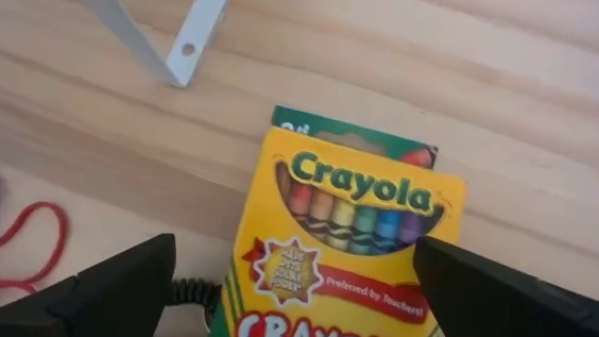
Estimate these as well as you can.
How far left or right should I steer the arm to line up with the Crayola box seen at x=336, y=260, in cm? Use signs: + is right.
1.2

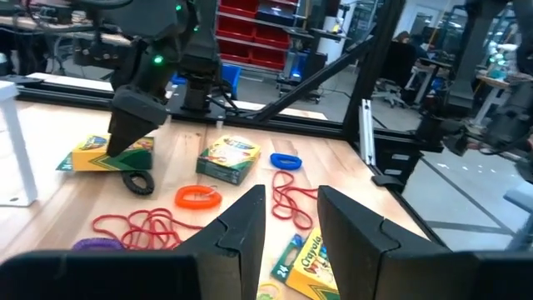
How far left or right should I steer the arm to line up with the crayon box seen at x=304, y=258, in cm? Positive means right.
2.6

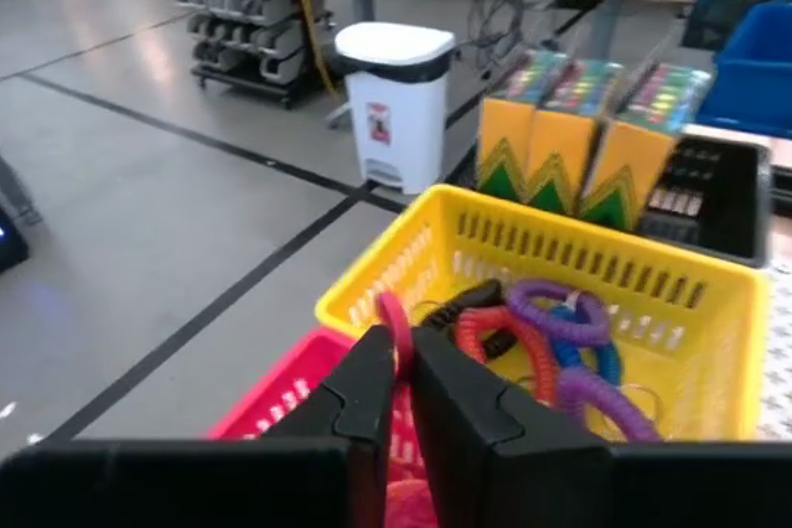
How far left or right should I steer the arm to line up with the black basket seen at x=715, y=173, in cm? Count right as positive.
20.3

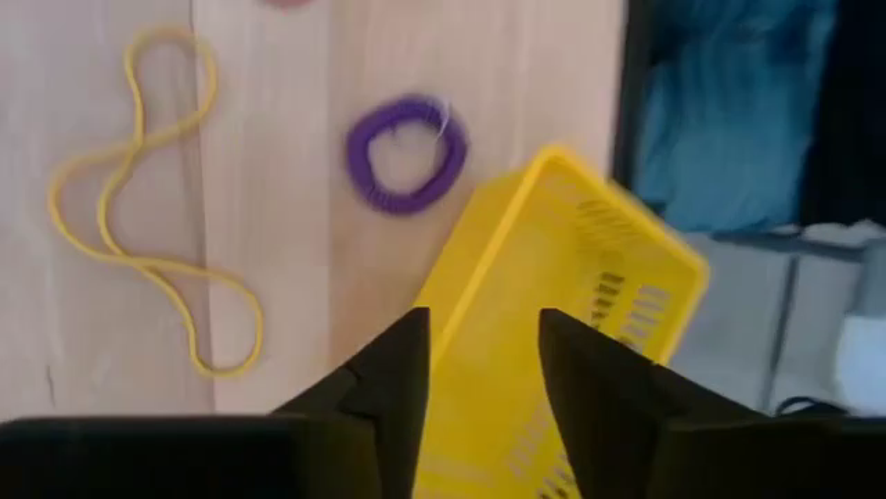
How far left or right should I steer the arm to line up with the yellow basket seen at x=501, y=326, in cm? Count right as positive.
1.8

